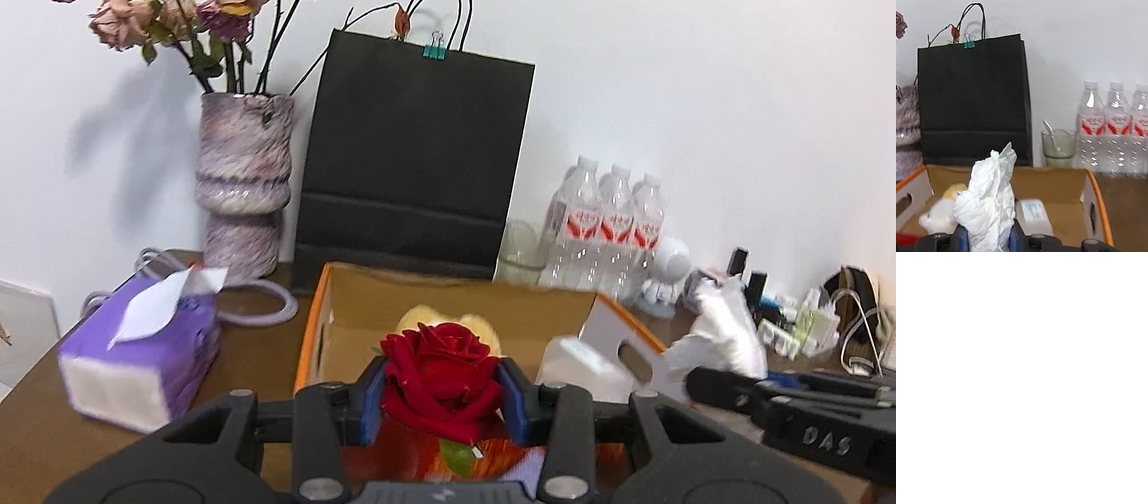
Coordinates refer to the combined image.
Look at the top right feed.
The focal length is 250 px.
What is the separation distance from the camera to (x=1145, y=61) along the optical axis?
543mm

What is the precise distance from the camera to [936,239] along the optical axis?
84mm

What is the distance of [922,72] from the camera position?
1.721ft

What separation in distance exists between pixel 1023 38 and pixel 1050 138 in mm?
251

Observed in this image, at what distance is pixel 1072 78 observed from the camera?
585 mm

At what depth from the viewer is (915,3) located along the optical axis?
1.977ft

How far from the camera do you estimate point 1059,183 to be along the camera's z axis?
444 mm

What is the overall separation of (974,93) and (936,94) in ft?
0.305

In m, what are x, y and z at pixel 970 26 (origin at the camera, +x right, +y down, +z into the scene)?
(-0.124, -0.264, 0.597)

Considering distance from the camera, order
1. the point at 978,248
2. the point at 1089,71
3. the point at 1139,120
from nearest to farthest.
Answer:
the point at 978,248
the point at 1139,120
the point at 1089,71

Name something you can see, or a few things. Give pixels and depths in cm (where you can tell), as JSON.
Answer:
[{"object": "pale soft toy", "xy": [941, 213], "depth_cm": 33.3}, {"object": "open cardboard box", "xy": [1098, 193], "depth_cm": 33.8}, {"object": "crumpled white tissue", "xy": [988, 193]}, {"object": "white packet", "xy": [1034, 213], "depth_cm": 29.9}]

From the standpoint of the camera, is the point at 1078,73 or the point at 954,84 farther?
the point at 1078,73

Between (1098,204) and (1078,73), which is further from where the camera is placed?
(1078,73)

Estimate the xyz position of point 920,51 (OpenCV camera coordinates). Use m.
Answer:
(-0.226, -0.181, 0.519)

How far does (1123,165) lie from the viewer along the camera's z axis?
56.5cm

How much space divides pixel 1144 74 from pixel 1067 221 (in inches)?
15.81

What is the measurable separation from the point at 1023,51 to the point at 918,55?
0.795ft

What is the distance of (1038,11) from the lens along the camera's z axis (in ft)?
1.848
